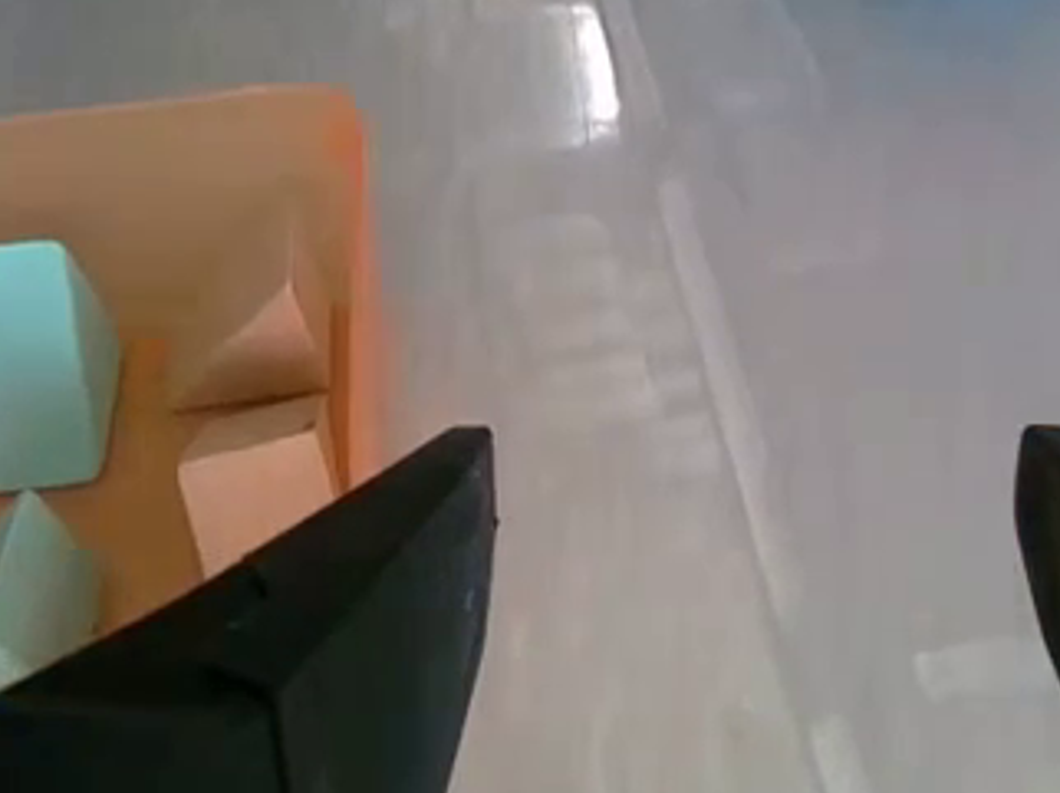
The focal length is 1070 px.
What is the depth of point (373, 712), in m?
0.07
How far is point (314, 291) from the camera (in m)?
0.25
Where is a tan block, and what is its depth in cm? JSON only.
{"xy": [255, 472], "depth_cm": 22.4}
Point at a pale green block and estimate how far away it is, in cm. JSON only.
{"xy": [27, 327], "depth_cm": 24.5}
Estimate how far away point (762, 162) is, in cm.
32.2
